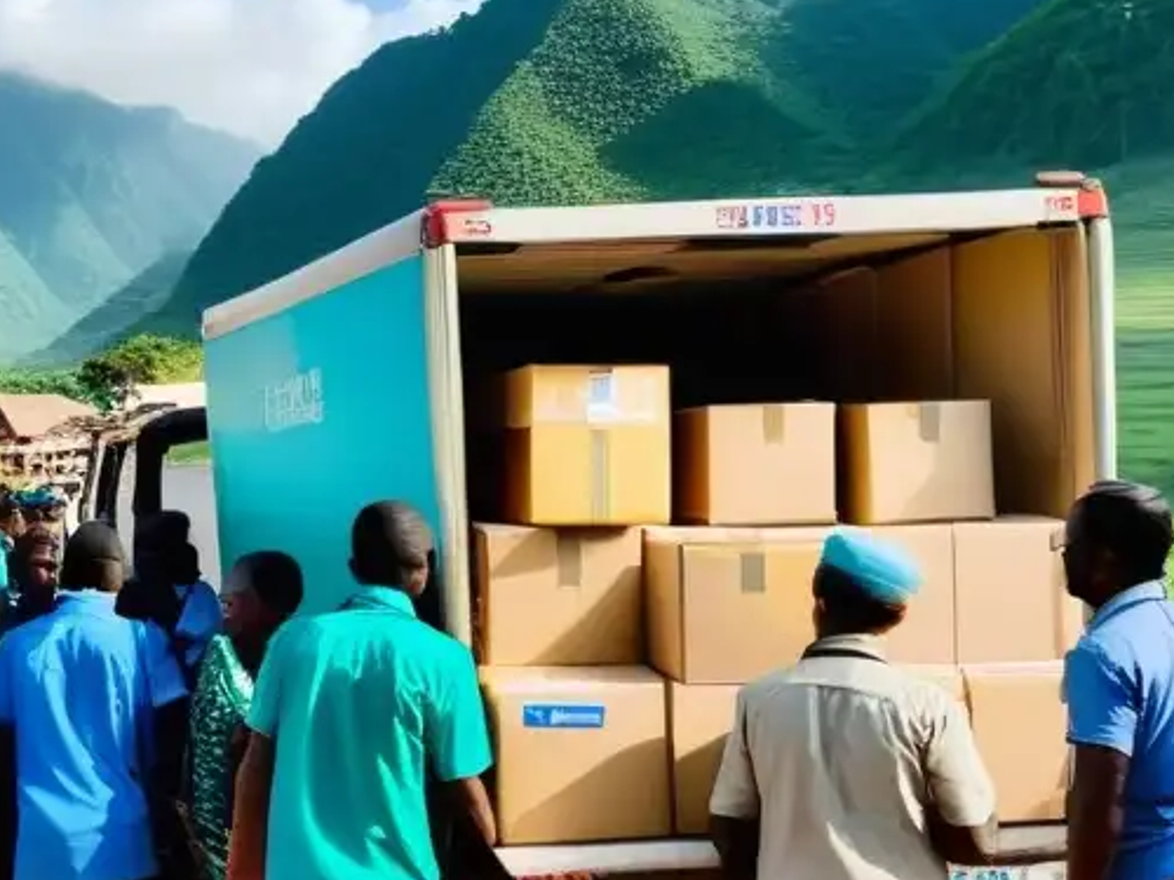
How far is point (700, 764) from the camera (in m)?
3.78
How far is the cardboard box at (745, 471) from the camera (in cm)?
400.8
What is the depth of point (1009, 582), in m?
3.98
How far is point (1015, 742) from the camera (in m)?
3.87
